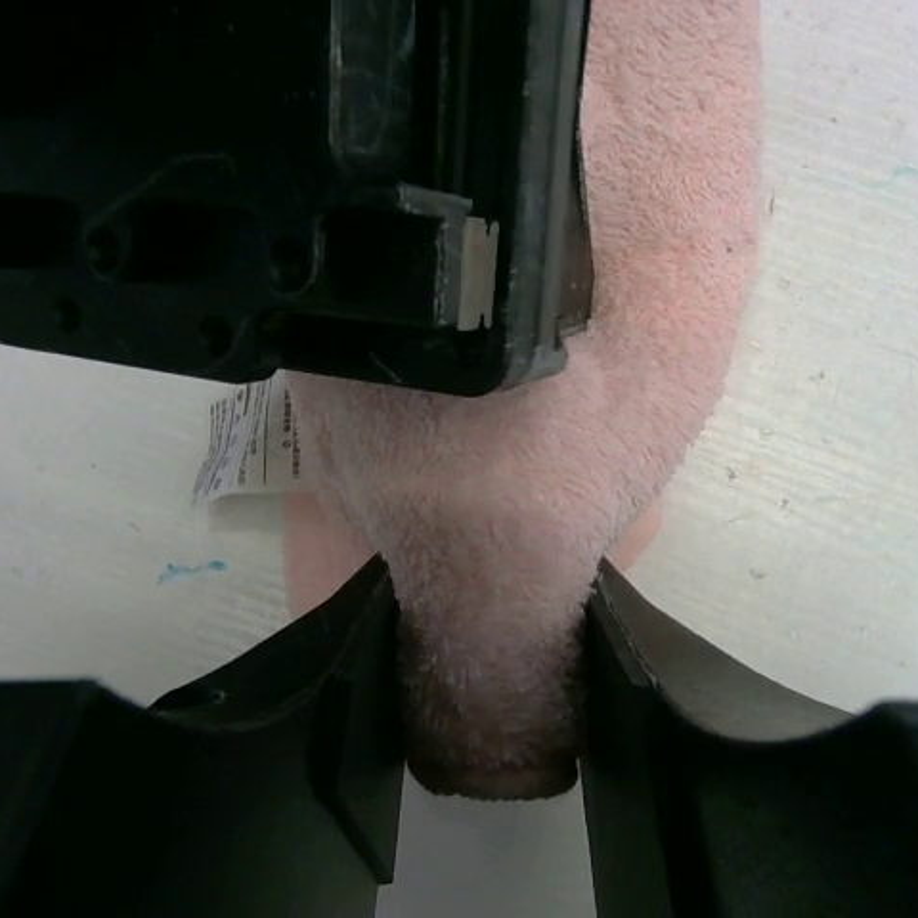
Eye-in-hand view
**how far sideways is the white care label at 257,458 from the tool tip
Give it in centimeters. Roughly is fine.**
left 5

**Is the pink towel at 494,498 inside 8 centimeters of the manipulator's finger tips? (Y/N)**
Y

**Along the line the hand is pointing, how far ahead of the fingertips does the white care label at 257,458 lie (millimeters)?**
27

